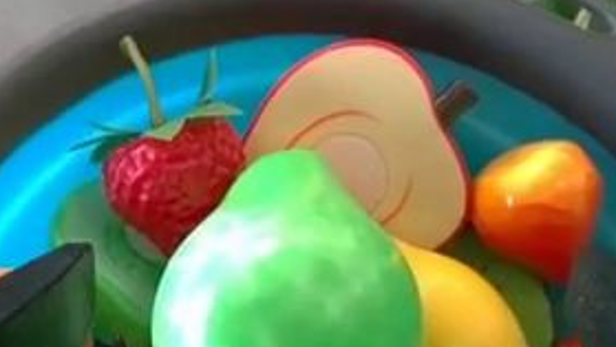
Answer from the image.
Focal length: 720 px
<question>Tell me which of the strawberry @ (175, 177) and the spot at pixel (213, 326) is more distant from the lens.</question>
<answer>strawberry @ (175, 177)</answer>
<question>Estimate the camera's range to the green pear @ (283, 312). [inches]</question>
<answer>4.5</answer>
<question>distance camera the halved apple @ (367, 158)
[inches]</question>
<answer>6.7</answer>
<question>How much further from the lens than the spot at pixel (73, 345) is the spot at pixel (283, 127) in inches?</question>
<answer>2.9</answer>
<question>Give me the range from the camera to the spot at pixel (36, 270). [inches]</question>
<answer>3.7</answer>
